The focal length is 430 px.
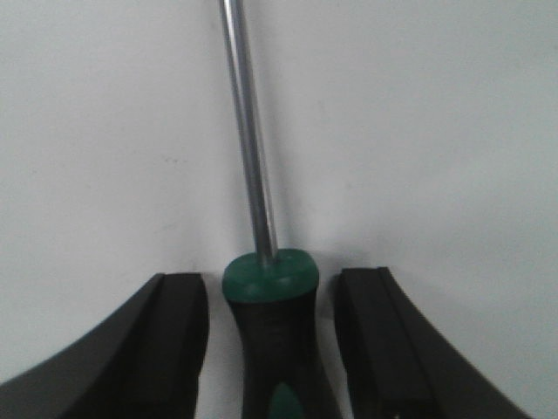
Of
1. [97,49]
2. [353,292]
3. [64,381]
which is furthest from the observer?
[97,49]

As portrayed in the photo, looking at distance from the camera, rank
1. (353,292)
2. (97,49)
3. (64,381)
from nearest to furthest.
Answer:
(64,381), (353,292), (97,49)

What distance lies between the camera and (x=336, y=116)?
0.410 ft

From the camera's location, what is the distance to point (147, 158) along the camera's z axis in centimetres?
12.9

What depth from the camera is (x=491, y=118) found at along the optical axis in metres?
0.124

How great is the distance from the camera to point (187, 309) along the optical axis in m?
0.097

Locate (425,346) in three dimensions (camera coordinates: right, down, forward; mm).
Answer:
(29, 29, 81)

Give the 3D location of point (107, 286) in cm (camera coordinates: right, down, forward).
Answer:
(-5.2, 3.1, 13.8)

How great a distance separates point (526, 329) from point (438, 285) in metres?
0.032

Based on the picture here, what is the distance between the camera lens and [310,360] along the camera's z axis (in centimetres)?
11.1

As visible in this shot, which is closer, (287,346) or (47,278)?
(287,346)

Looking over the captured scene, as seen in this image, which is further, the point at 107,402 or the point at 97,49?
the point at 97,49

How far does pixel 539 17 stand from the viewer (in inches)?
4.65

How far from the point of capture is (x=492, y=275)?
0.133m

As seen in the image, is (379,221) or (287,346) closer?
(287,346)

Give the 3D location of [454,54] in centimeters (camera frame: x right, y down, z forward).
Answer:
(5.1, -3.8, 12.1)

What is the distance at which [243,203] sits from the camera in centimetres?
13.1

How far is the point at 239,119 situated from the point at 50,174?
0.205 feet

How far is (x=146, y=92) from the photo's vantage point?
4.95 inches

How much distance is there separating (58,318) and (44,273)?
0.016 meters

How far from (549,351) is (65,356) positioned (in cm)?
14.0

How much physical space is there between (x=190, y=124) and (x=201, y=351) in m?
0.063

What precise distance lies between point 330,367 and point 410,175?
0.063 meters
